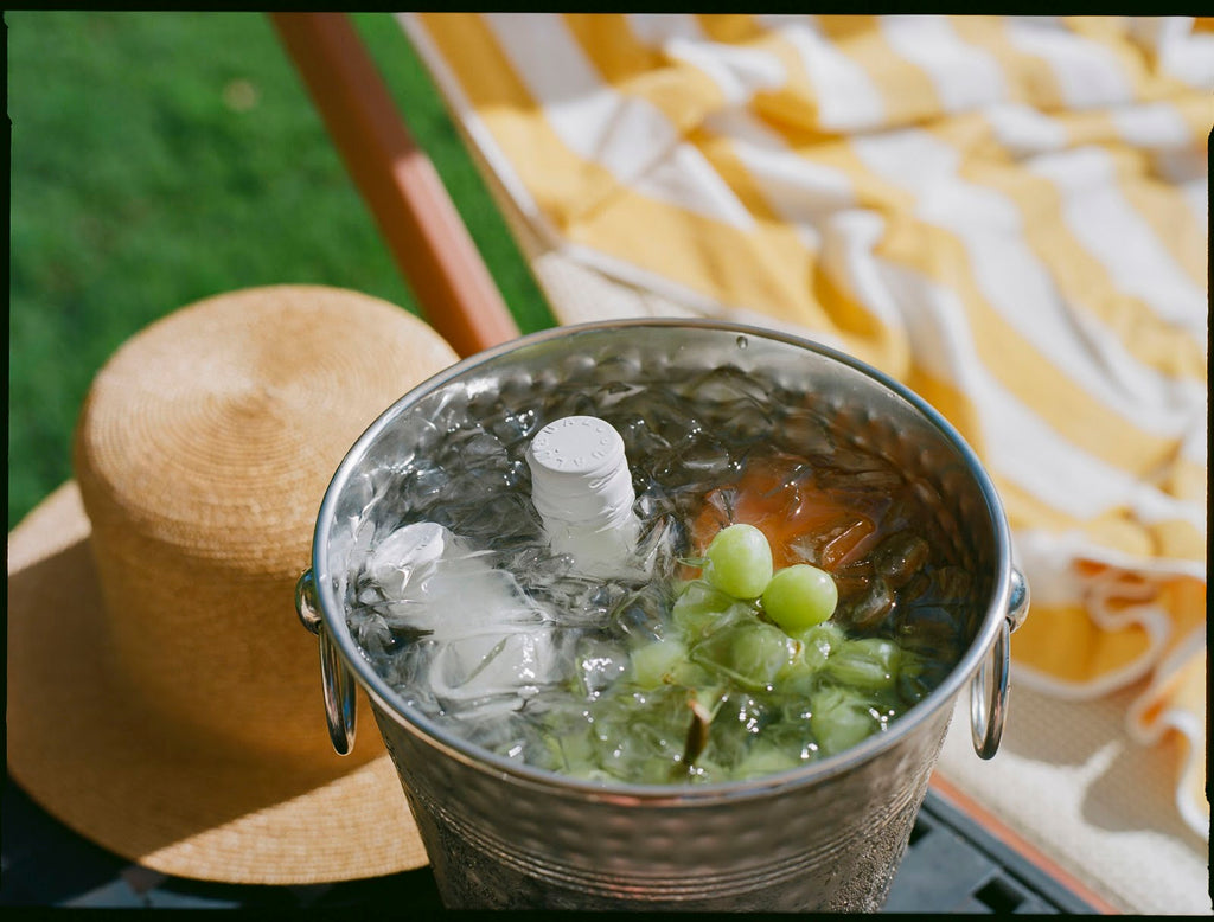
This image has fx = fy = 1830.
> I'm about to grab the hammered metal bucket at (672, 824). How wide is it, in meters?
0.20 meters wide.
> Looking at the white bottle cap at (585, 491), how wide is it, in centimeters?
That'd be about 3 centimeters.
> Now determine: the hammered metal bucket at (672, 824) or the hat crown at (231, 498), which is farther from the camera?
The hat crown is deeper.
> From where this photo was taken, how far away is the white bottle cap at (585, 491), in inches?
Around 22 inches.
